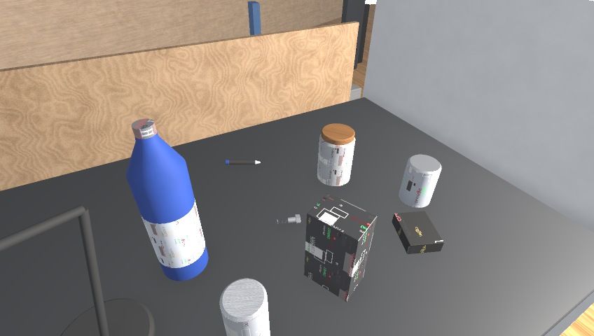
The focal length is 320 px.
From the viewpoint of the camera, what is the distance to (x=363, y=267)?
1.907 feet

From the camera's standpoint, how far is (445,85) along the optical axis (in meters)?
0.937

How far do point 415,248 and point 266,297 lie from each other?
1.135 ft

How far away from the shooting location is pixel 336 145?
0.754 metres

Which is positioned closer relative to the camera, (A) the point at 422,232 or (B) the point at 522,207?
(A) the point at 422,232

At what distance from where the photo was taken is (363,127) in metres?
1.074

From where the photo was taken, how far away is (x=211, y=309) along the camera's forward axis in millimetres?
563

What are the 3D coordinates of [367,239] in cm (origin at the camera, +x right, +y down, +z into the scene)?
(11.4, 11.5, 52.2)

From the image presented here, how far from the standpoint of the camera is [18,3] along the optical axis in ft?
6.617

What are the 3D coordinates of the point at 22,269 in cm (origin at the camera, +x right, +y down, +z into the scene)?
(-52.7, 19.6, 62.2)

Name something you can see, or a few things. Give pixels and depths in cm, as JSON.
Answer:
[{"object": "box", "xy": [417, 232], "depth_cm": 67.3}, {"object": "jar", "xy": [335, 154], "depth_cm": 76.4}, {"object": "bolt", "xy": [290, 220], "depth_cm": 71.7}, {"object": "can", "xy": [419, 180], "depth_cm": 72.2}]

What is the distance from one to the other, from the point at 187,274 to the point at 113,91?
0.602m

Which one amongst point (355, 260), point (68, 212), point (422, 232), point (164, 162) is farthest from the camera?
point (422, 232)

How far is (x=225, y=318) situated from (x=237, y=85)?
814 mm

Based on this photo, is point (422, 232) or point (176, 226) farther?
point (422, 232)

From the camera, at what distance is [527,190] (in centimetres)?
81.8

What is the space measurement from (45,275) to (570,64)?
1.120 m

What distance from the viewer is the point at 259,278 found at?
61.5 centimetres
